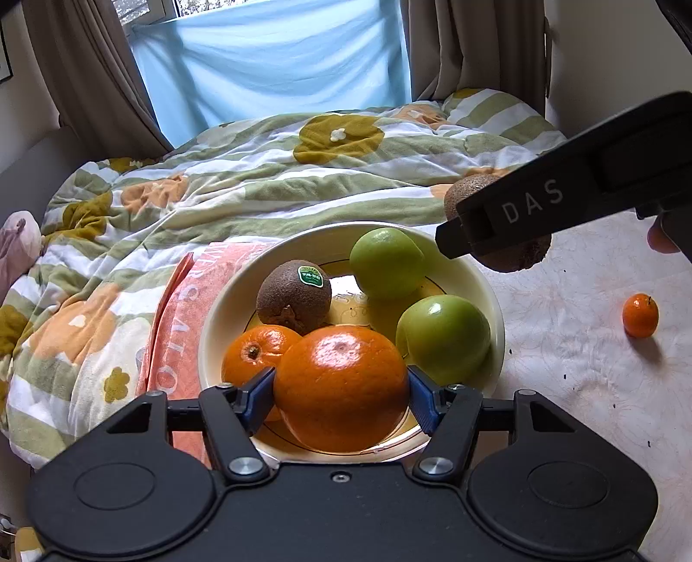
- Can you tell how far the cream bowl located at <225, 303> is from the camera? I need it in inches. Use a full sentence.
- The distance from the camera to the cream bowl located at <225, 303> comes out to 9.0 in.
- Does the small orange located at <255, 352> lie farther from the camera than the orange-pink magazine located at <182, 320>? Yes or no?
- no
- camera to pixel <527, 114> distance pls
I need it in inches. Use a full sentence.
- From the viewpoint of this photo, pixel <527, 114> is 31.0 in away.
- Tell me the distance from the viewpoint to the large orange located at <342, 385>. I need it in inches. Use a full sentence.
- The estimated depth of the large orange located at <342, 385> from the camera is 4.5 in.
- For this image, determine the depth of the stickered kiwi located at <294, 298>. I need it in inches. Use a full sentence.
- Measured from the camera, the stickered kiwi located at <294, 298> is 8.0 in away.
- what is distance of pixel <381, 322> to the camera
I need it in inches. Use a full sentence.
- The distance from the camera to pixel <381, 322> comes out to 9.0 in.
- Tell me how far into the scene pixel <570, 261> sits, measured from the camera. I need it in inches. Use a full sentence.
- Pixel <570, 261> appears at a camera distance of 9.8 in.
